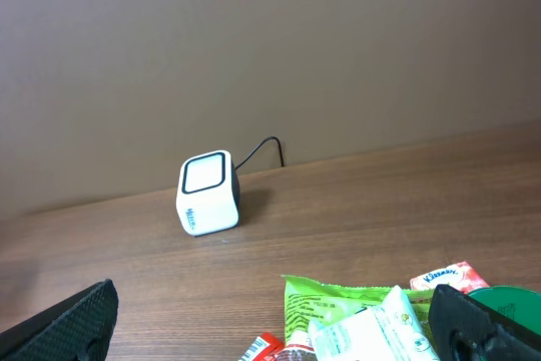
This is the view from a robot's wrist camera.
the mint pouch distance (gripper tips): 18.5 cm
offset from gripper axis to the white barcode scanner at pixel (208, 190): Left 10.0 cm and down 14.6 cm
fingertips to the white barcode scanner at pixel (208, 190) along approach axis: 36.6 cm
